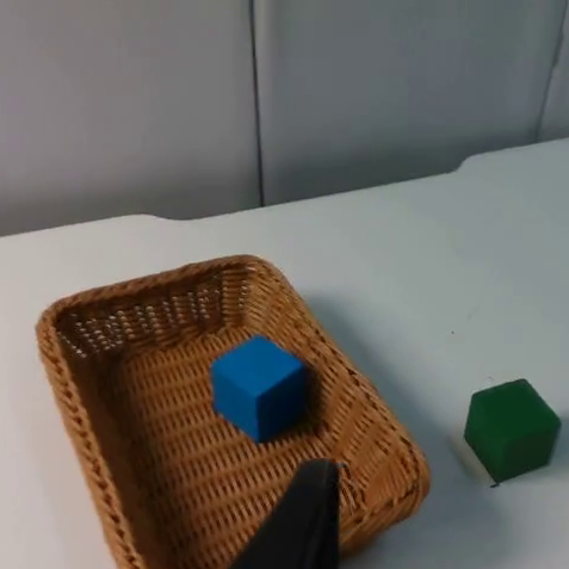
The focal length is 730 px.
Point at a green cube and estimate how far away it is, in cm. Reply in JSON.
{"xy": [512, 427], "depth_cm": 53.4}
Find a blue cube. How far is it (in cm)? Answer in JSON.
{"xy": [259, 387], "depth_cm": 52.9}
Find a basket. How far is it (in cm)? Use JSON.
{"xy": [382, 418], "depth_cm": 51.0}
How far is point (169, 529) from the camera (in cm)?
49.7
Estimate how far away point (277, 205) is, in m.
0.845
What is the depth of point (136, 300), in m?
0.611
